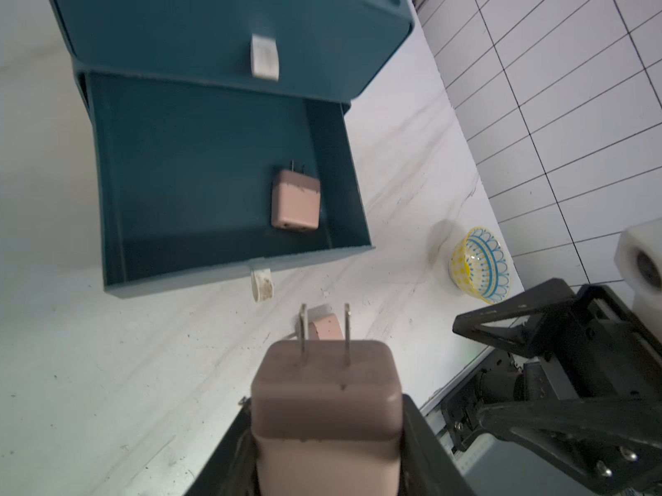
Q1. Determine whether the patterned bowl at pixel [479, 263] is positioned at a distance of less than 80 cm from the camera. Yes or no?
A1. yes

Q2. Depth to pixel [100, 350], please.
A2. approximately 22.7 cm

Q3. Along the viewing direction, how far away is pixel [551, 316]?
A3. approximately 20.2 cm

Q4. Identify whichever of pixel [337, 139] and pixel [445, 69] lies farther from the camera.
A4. pixel [445, 69]

